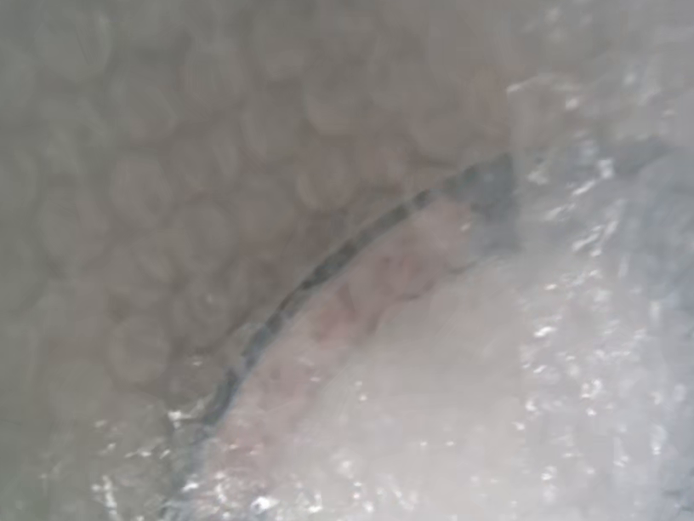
depth offset the spot at pixel x=585, y=482 relative to the spot at pixel x=423, y=44	3.3cm
farther from viewpoint the spot at pixel x=623, y=441 vs the spot at pixel x=411, y=254	The spot at pixel x=623, y=441
depth reading for the spot at pixel x=527, y=301	12.4cm
the spot at pixel x=371, y=124 distance from viewpoint	10.7cm
camera depth of the spot at pixel x=550, y=142	12.1cm
estimated 3D distance, the spot at pixel x=550, y=142 to the spot at pixel x=585, y=482	8.0cm
